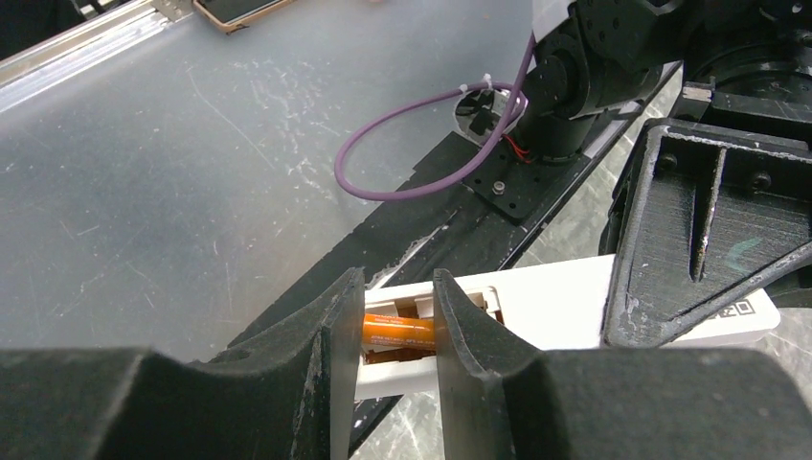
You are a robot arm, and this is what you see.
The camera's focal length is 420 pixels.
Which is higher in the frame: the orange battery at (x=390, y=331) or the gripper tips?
the gripper tips

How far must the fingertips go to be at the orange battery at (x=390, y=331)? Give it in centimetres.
1.9 centimetres

